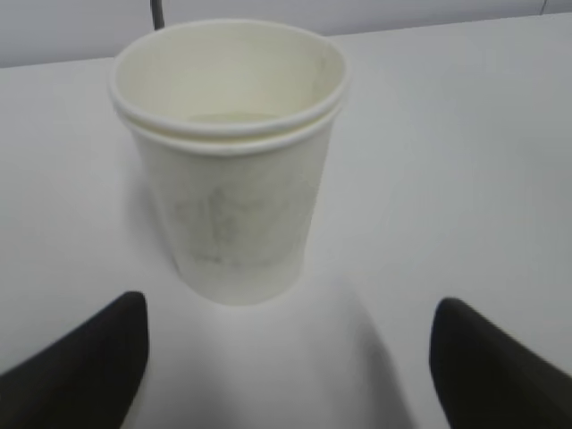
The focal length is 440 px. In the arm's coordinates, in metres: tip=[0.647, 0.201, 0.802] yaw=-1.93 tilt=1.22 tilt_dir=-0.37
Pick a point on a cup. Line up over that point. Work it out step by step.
Cup: at (233, 179)
Spot straight below the gripper: (289, 376)
Error right in the image ≈ -0.017 m
Error up in the image ≈ 0.018 m
Image right, in the arm's axes = (cos(yaw), sin(yaw)) = (cos(-1.93), sin(-1.93)) = (-0.352, -0.936)
Image up, in the arm's axes = (-sin(yaw), cos(yaw)) = (0.936, -0.352)
Move = error right · image right + error up · image up = -0.017 · (-0.352, -0.936) + 0.018 · (0.936, -0.352) = (0.023, 0.010) m
New position = tip + move = (0.647, 0.201) + (0.023, 0.010) = (0.670, 0.211) m
Length of the move = √(0.023² + 0.010²) = 0.025 m
Lined up already (within 0.02 m)? 0.025 ≥ 0.02, so no
